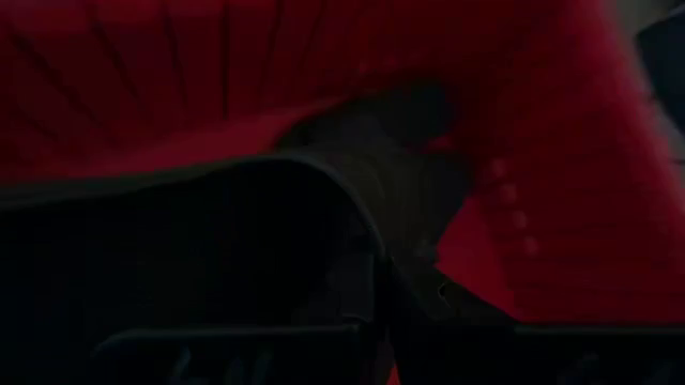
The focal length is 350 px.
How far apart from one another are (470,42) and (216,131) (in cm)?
27.2

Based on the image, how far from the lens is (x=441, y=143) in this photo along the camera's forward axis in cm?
42.3

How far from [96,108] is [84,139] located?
4.7 cm

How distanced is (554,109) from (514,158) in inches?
2.70

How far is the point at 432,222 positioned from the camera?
39.0 centimetres

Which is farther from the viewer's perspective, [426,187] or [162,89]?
[426,187]

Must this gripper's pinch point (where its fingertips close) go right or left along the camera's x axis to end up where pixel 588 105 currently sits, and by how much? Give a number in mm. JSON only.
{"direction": "right", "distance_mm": 194}

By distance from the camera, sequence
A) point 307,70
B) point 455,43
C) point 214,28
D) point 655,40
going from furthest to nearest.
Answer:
point 655,40 → point 455,43 → point 307,70 → point 214,28

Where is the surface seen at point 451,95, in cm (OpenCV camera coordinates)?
(12.8, -12.0, 41.6)

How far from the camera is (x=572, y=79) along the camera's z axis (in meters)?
0.29

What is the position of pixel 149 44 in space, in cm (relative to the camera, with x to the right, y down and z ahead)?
(-11.4, -8.8, 20.0)

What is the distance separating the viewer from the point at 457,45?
0.36m

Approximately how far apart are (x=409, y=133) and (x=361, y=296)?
33.7 cm

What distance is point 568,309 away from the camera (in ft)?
1.20

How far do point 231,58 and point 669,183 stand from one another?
0.34 m

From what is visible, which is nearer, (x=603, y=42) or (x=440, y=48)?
(x=603, y=42)

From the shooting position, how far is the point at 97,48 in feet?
0.61

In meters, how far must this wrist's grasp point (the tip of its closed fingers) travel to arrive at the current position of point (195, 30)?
0.18

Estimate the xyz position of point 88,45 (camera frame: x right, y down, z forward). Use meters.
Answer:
(-0.136, -0.080, 0.182)

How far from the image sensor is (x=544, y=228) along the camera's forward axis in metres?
0.36

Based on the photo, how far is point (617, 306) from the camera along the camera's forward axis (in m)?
0.32

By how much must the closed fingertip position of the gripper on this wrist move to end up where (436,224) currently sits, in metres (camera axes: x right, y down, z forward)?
(0.094, 0.013, 0.284)

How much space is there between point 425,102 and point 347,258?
0.35 meters

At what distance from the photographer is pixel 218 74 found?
25.7 centimetres

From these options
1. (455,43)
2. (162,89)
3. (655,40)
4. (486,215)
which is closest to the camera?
(162,89)

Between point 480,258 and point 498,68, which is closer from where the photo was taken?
point 498,68

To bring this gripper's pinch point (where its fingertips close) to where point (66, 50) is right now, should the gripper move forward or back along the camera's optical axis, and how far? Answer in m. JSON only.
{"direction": "forward", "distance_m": 0.071}
